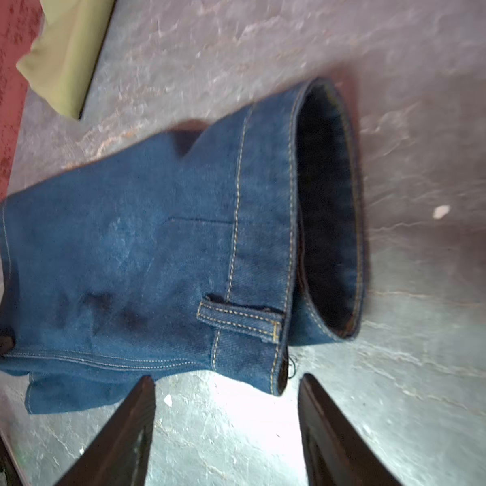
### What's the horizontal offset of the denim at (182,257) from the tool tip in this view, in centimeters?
3.1 centimeters left.

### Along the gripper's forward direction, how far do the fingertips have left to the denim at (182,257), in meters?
0.111 meters.

